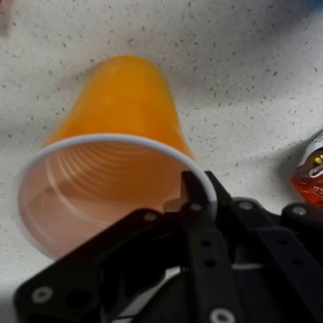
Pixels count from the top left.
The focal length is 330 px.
Who is nearer to the camera, the spot at pixel column 52, row 26 or the spot at pixel column 257, row 298?
a. the spot at pixel column 52, row 26 b. the spot at pixel column 257, row 298
b.
I'm wondering how far the spot at pixel column 251, row 291 is from the spot at pixel column 245, row 37.
a. 0.099 metres b. 0.178 metres c. 0.055 metres d. 0.031 metres
b.
The spot at pixel column 251, row 291 is how far from the camera?
a. 0.062 metres b. 0.089 metres
b.
Which is nearer in depth, the spot at pixel column 251, row 293 or the spot at pixel column 245, row 37?
a. the spot at pixel column 251, row 293 b. the spot at pixel column 245, row 37
a.
Camera-to-spot at pixel column 147, row 49 range?
a. 0.438 metres b. 1.786 metres c. 0.885 metres d. 0.217 metres
d.
Quick one: depth of the spot at pixel column 239, row 91?
a. 0.153 metres b. 0.241 metres c. 0.098 metres d. 0.062 metres
b.
